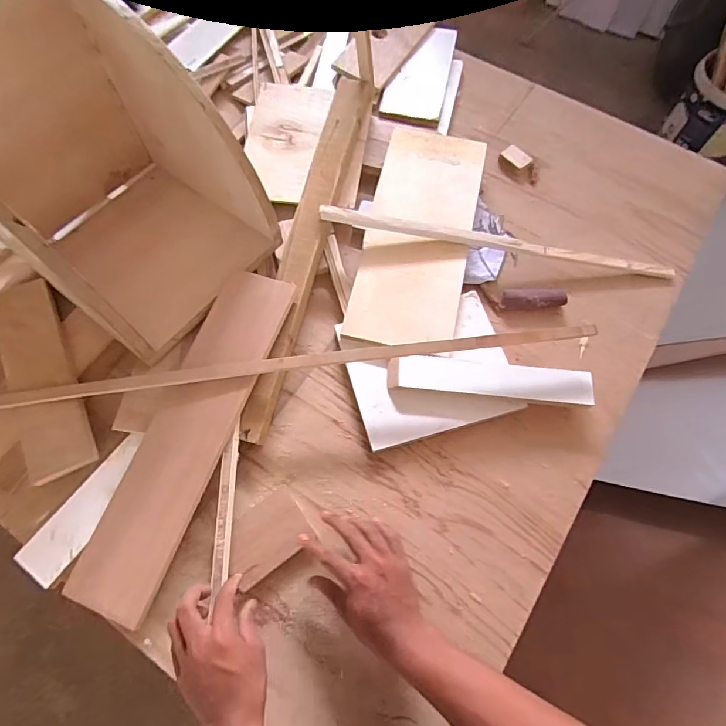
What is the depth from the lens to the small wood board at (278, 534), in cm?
60.5
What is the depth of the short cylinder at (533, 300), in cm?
75.0
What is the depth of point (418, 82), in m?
0.926
